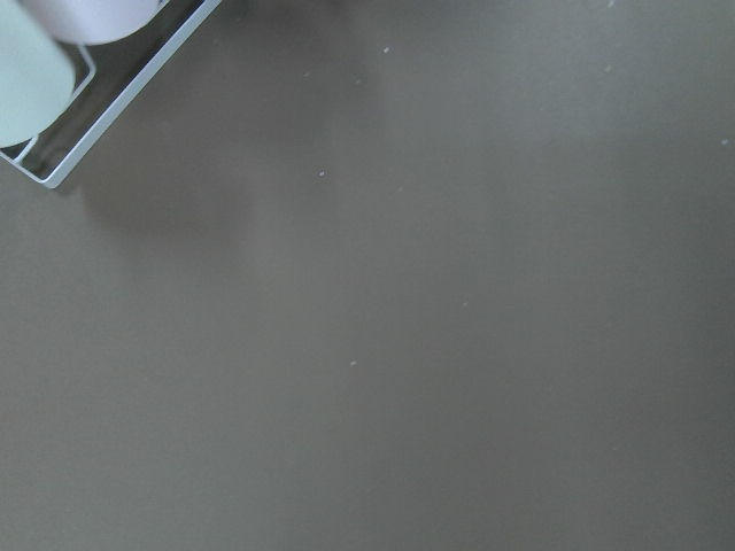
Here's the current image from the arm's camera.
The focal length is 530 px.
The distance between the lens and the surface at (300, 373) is 373 millimetres.
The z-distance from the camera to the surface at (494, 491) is 377 millimetres.
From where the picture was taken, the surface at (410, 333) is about 386 millimetres away.
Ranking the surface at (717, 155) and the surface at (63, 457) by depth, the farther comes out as the surface at (717, 155).
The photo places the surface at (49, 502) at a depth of 344 millimetres.
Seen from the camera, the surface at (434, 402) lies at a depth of 381 millimetres.
